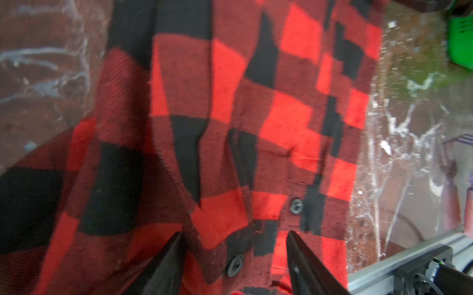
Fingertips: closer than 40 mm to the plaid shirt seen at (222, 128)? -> no
